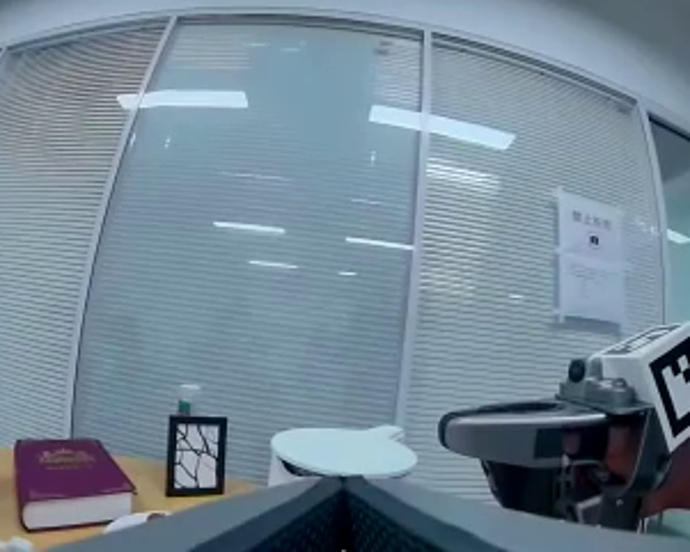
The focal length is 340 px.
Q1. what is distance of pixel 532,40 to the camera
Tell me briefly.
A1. The camera is 140.4 cm from pixel 532,40.

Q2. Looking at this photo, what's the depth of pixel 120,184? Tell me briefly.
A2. 113.7 cm.

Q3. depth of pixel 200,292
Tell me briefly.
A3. Depth: 106.8 cm.

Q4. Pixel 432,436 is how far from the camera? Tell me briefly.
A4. 100.6 cm from the camera.

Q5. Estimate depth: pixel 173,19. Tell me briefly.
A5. It's about 129.9 cm away.

